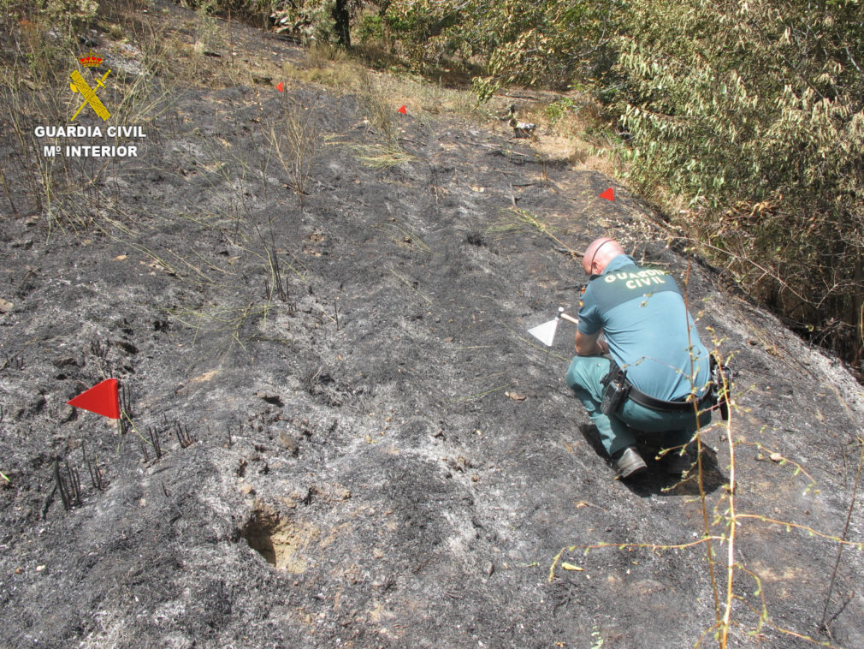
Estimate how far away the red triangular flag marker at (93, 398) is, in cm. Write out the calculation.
Edge pixels: (67, 401), (118, 401)
Actual size across the line of sight ~ 23.2 cm
Size in the image = 118 - 67 = 51 px
Focal length ~ 590 px
Distance = focal length * actual size / size in the image = 590 * 23.2 / 51 = 268.4 cm
